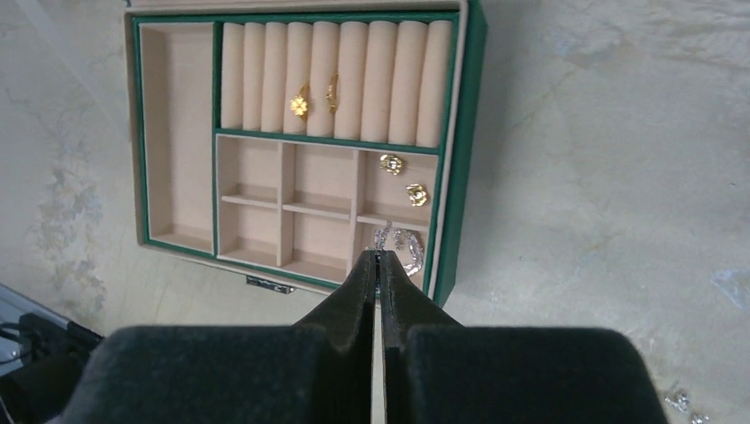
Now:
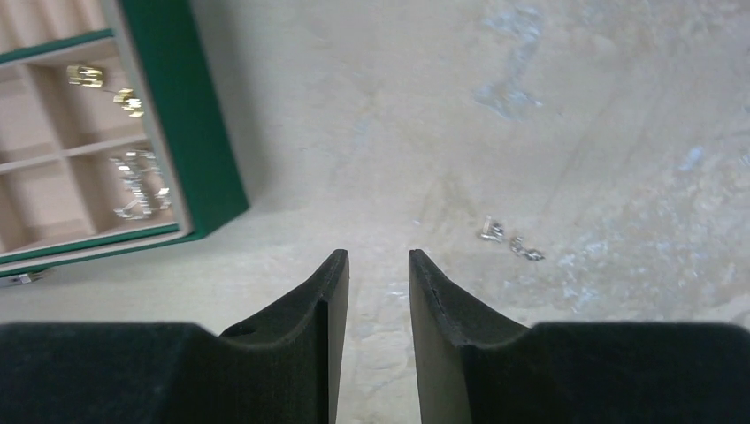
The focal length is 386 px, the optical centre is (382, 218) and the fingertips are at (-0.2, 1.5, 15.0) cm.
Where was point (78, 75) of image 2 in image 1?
[385, 162]
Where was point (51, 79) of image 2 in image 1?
[366, 160]
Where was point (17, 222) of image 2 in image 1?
[291, 243]
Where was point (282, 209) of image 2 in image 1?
[481, 297]
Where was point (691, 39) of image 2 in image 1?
out of view
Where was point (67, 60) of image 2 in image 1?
[387, 153]
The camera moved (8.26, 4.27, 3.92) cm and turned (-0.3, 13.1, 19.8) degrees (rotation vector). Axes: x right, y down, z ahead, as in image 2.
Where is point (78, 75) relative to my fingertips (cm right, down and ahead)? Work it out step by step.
In image 1: (385, 162)
Lens distortion: small
Without the rotation = (385, 162) rotated by (0.3, -13.1, -19.8) degrees = (277, 176)
Shift in x = 277 - 78 = 199 px
Pixels from centre = 277 - 382 = -105 px
Depth = (focal length × move right - pixels from centre × move ahead) / shift = (386 × 8.26 - (-105) × 3.92) / 199 = (3188.36 - (-411.6)) / 199 = 3599.96 / 199 = 18.1 cm
Right of the camera ≈ -14.5 cm
Down from the camera ≈ -6.8 cm
Offset = (right, down, depth) - fingertips = (-14.5, -6.8, 18.1) - (-0.2, 1.5, 15.0) = (-14.3, -8.3, 3.1) cm
Between the fingers? no
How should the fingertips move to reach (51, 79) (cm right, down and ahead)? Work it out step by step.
In image 1: (366, 160)
Lens distortion: small
Without the rotation = (366, 160) rotated by (0.3, -13.1, -19.8) degrees = (257, 180)
Shift in x = 257 - 51 = 206 px
Pixels from centre = 257 - 382 = -125 px
Depth = (focal length × move right - pixels from centre × move ahead) / shift = (386 × 8.26 - (-125) × 3.92) / 206 = (3188.36 - (-490)) / 206 = 3678.36 / 206 = 17.9 cm
Right of the camera ≈ -15.6 cm
Down from the camera ≈ -6.5 cm
Offset = (right, down, depth) - fingertips = (-15.6, -6.5, 17.9) - (-0.2, 1.5, 15.0) = (-15.4, -8.0, 2.9) cm
Between the fingers? no
